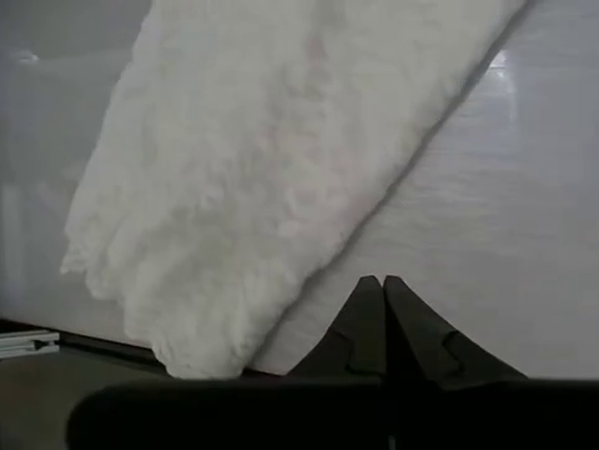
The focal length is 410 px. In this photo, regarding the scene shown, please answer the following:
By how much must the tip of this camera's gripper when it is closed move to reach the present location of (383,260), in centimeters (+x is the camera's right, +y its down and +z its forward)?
(3.5, 0.5, 15.7)

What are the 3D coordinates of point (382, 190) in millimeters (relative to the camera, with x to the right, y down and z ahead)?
(54, -22, 260)

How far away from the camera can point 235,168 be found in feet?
1.040

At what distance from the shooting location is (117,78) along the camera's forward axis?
1.218ft

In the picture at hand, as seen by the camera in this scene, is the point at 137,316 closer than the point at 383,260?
No

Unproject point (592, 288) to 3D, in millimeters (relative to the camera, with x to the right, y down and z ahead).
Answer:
(161, 35, 207)

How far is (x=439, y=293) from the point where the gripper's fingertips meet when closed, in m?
0.157

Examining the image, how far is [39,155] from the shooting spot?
17.00 inches

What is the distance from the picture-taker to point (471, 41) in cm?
23.0

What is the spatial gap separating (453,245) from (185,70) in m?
0.247

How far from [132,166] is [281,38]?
0.178 m

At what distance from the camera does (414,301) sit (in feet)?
0.281

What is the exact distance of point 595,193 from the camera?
20.4 cm

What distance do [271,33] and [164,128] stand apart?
12.4 cm

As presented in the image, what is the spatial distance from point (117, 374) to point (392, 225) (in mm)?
305

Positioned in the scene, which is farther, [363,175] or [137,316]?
[137,316]

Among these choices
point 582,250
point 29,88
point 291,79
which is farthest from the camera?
point 29,88

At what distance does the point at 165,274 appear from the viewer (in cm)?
36.2

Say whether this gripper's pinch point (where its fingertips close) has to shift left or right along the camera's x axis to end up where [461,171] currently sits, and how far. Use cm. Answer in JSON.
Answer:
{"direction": "right", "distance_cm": 7.7}

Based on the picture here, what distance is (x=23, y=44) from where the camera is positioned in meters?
0.429

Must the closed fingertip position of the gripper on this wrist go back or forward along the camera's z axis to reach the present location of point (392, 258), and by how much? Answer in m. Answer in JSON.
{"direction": "forward", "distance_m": 0.154}

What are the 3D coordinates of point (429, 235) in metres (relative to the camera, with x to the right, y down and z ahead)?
(0.083, 0.007, 0.249)

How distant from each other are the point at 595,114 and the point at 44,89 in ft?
1.534

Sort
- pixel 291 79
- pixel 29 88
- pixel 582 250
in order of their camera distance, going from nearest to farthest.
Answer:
pixel 582 250 → pixel 291 79 → pixel 29 88

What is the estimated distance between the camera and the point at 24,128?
0.438 meters

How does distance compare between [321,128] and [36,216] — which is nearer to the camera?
[321,128]

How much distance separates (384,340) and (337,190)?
21.1 centimetres
